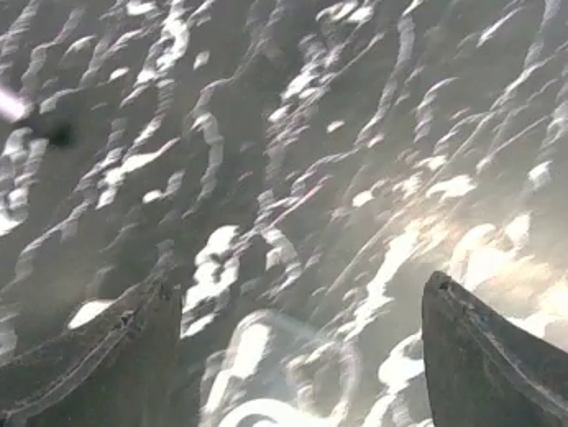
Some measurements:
[INFO] farther one between the spot at 54,245 and the spot at 549,316: spot at 54,245
[INFO] straight-line distance the spot at 54,245 to the spot at 384,169 (centimeters): 22.2
[INFO] camera-to-spot at 140,247 distance (centimeters): 41.5
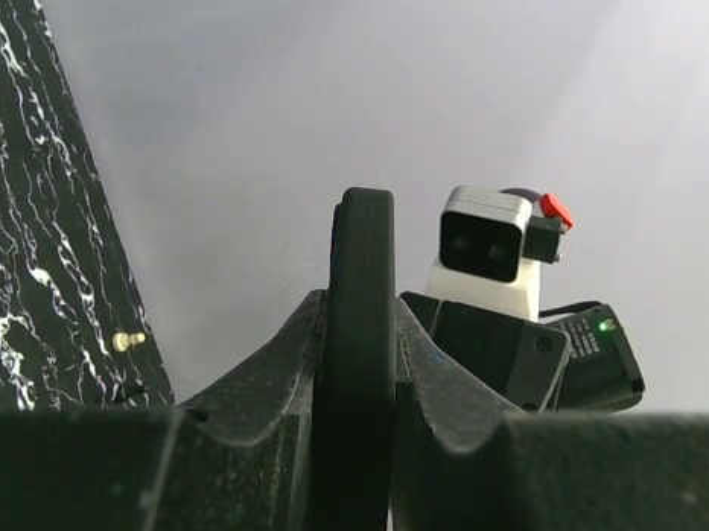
[INFO] farther one between the spot at 314,219 and the spot at 79,504: spot at 314,219
[INFO] straight-line distance the spot at 84,31 to the spot at 79,504 (centimeters): 80.4
[INFO] camera-to-spot at 142,311 distance (centimeters): 76.7
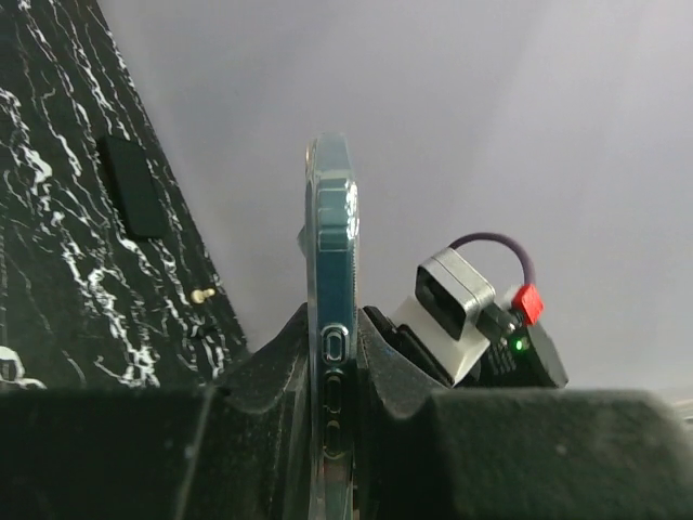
[INFO] straight-line distance the spot at 257,88 to the spot at 271,48 (centimeters): 6.5
[INFO] camera-to-spot at 207,108 distance (centimeters): 71.1
